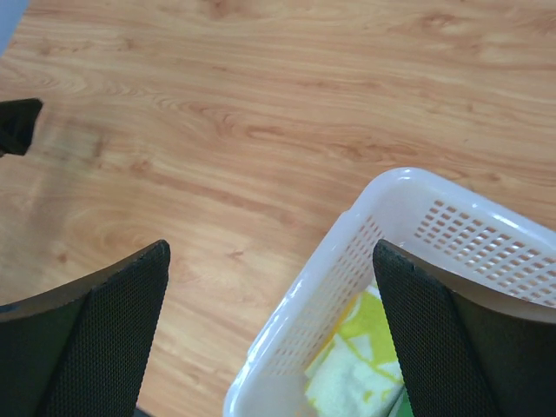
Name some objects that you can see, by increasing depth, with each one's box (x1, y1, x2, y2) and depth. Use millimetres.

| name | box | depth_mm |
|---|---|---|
| yellow and white cloth | [305, 286, 403, 417] | 277 |
| white plastic basket | [223, 169, 556, 417] | 288 |

